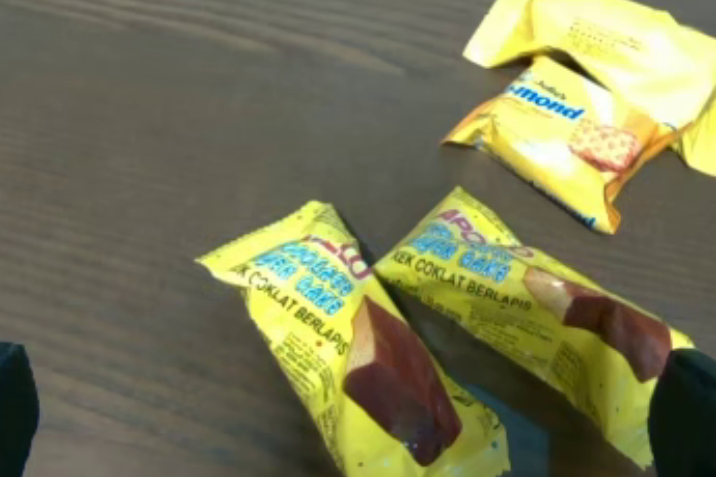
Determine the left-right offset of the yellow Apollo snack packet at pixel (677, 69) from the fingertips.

Right: 5.5 inches

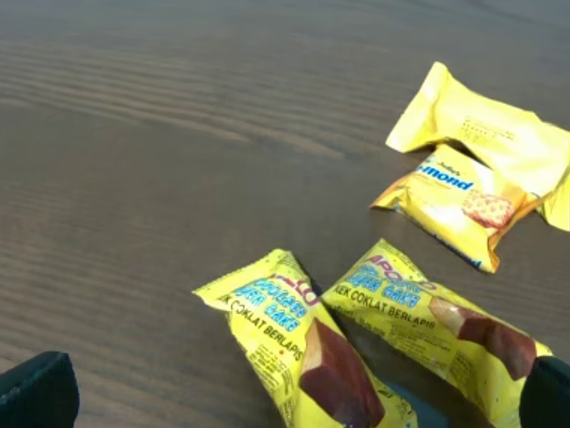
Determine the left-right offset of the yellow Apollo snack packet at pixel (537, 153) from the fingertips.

Right: 5.5 inches

